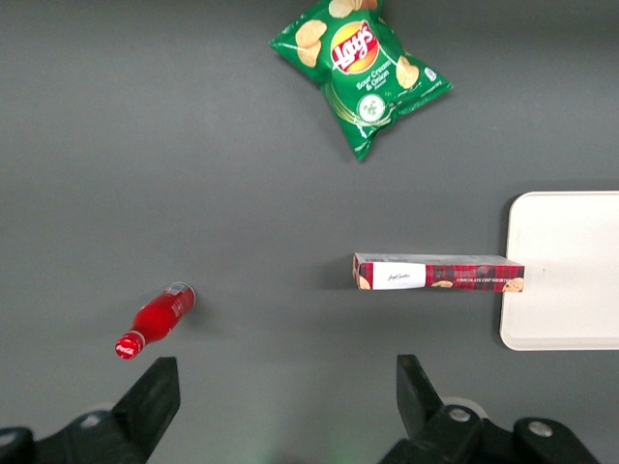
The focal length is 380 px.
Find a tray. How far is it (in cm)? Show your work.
Position in the image: (566, 271)
Opposite edges: (559, 192), (559, 349)
Span in the image = 349 - 192 = 157 px
Physical span ≈ 26.4 cm
Depth = focal length × physical span / span in the image = 380 × 26.4 / 157 = 63.9 cm
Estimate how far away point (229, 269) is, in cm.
61.3
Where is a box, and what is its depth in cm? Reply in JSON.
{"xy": [437, 273], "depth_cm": 52.0}
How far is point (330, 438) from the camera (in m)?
0.66
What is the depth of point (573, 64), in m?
0.56
